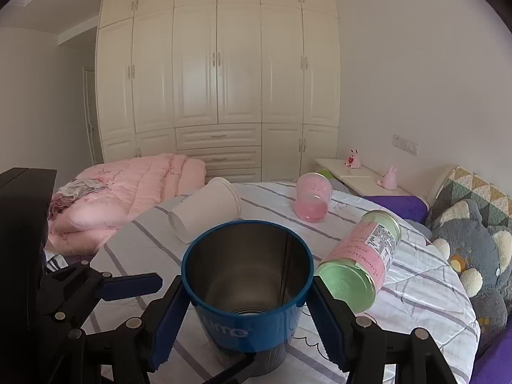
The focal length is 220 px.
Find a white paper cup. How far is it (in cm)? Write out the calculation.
Pixel: (216, 204)
Edge pixels: (171, 226), (236, 192)
Apparent size = sqrt((236 - 171)^2 + (226 - 192)^2) = 73 px
True size: about 10.5 cm
Depth = focal length * true size / apparent size = 220 * 10.5 / 73 = 31.6 cm
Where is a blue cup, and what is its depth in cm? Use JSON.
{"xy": [247, 273], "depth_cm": 15.4}
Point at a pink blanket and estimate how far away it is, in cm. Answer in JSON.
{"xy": [139, 184], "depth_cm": 99.0}
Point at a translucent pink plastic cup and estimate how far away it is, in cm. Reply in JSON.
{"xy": [314, 190], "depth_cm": 32.8}
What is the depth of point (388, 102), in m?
1.114
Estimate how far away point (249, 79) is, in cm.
161.4
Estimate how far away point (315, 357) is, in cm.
15.2
